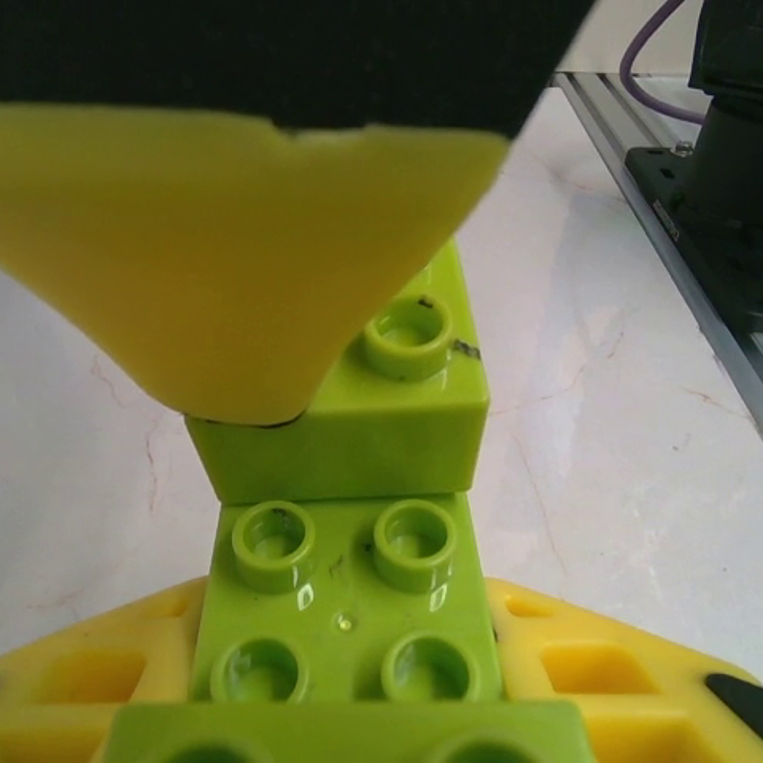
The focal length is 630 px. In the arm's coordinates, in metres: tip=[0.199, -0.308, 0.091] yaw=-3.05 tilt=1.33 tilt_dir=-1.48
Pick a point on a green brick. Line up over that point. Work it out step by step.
Green brick: pixel (374, 732)
Where the gripper would land: (351, 613)
Error right in the picture ≈ 0.002 m
Error up in the picture ≈ -0.031 m
Picture right, in the arm's axes = (cos(yaw), sin(yaw)) = (cos(-3.05), sin(-3.05)) = (-0.996, -0.091)
Picture up, in the arm's axes = (-sin(yaw), cos(yaw)) = (0.091, -0.996)
Move = error right · picture right + error up · picture up = 0.002 · (-0.996, -0.091) + (-0.031) · (0.091, -0.996) = (-0.005, 0.031) m
Target = tip + move = (0.199, -0.308) + (-0.005, 0.031) = (0.194, -0.277) m
Length of the move = √((-0.005)² + 0.031²) = 0.031 m
Lined up before the move (within 0.02 m)? 0.031 ≥ 0.02, so no
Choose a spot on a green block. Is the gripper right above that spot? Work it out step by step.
Green block: pixel (342, 600)
Where the gripper would land: (351, 613)
Error right in the picture ≈ -0.001 m
Error up in the picture ≈ -0.013 m (as if seen from straight overhead; perspective puts the point's pixel above the landing spot)
Picture right, in the arm's axes = (cos(yaw), sin(yaw)) = (cos(-3.05), sin(-3.05)) = (-0.996, -0.091)
Picture up, in the arm's axes = (-sin(yaw), cos(yaw)) = (0.091, -0.996)
Move = error right · picture right + error up · picture up = -0.001 · (-0.996, -0.091) + (-0.013) · (0.091, -0.996) = (0.000, 0.013) m
Target = tip + move = (0.199, -0.308) + (0.000, 0.013) = (0.199, -0.295) m
Length of the move = √(0.000² + 0.013²) = 0.013 m
Lined up (within 0.02 m)? 0.013 < 0.02, so yes
